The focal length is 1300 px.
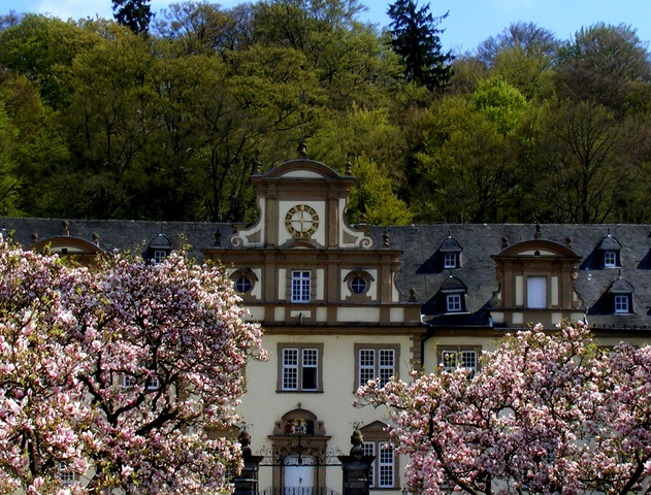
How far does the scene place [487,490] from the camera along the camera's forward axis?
86.1ft

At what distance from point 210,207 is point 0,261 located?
35.4 metres

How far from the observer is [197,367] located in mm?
26538

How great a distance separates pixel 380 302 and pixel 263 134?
49.1 ft

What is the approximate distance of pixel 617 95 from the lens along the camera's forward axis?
6371cm

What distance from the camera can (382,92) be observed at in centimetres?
6600

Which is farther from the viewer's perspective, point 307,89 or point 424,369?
point 307,89

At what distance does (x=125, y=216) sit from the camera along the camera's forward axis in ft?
182

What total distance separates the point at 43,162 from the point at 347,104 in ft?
52.1

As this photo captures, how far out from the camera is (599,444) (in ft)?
90.4

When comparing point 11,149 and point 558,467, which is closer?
point 558,467

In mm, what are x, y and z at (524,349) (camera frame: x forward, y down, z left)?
(27962, 2196, -4306)

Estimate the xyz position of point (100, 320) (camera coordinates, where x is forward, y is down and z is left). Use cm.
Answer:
(2541, 141, 437)

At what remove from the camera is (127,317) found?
1026 inches

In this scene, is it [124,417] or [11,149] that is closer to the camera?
[124,417]

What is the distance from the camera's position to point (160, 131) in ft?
189

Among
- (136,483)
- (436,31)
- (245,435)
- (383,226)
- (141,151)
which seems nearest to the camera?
(136,483)

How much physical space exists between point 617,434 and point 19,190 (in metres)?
35.3

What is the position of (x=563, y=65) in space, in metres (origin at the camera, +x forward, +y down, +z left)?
(68.74, -9.71, -12.70)

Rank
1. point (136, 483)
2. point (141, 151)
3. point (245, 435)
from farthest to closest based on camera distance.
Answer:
1. point (141, 151)
2. point (245, 435)
3. point (136, 483)

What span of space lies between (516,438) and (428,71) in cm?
5005

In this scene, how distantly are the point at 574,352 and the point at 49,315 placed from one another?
11441 mm

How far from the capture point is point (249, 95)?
58640 mm
